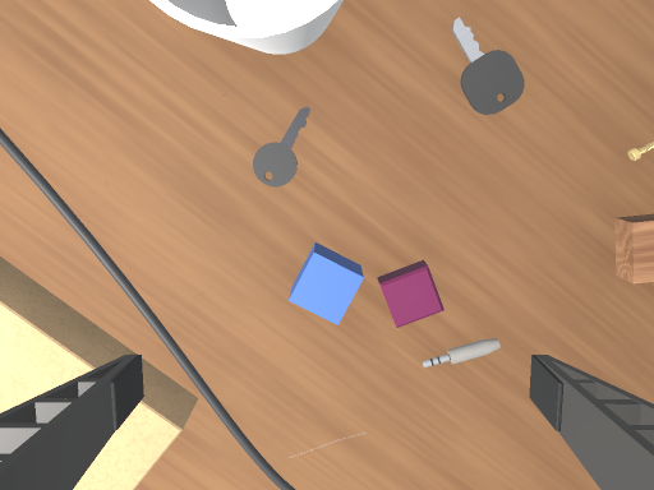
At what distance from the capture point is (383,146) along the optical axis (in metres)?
0.265

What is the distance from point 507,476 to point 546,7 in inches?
9.25

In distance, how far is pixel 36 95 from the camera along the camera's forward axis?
261 millimetres

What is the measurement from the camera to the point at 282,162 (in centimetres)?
26.3

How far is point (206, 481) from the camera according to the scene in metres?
0.298

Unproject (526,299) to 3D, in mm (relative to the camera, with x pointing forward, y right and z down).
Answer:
(279, 100, 27)

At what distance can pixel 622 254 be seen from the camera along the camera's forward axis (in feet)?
0.877

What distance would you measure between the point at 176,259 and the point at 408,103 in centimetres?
13.4

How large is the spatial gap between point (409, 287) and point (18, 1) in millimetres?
221

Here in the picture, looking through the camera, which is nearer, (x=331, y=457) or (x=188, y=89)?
(x=188, y=89)

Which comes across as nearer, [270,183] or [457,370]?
[270,183]

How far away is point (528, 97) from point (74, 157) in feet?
0.707

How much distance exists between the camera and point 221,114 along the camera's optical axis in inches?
10.33

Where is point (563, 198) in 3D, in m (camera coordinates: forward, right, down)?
(0.269, 0.114, -0.022)

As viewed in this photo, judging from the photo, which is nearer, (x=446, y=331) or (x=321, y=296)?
(x=321, y=296)

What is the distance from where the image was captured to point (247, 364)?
0.285 metres

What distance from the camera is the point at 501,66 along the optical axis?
10.02 inches
